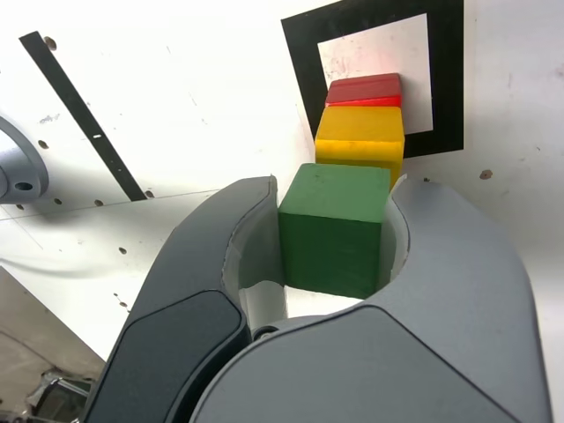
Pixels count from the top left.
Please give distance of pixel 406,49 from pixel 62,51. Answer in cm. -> ~23.7 cm
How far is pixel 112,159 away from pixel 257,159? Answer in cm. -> ~13.4 cm
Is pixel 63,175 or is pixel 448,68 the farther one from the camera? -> Pixel 63,175
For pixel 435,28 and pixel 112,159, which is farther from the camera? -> Pixel 112,159
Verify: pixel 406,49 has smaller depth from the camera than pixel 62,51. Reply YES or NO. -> YES
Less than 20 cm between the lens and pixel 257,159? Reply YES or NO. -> NO
